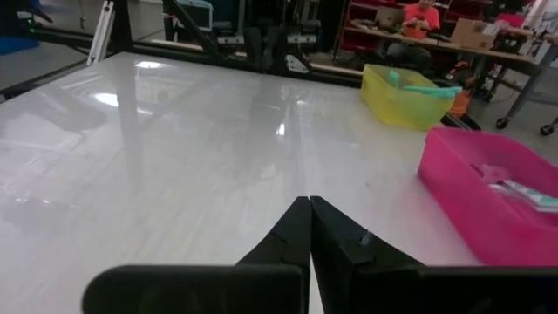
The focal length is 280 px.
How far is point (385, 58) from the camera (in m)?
2.96
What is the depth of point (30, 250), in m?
0.21
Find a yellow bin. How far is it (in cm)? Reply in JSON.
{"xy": [404, 108], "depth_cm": 50.3}
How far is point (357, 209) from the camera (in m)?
0.31
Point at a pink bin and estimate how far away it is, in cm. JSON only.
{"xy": [508, 232], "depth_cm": 24.4}
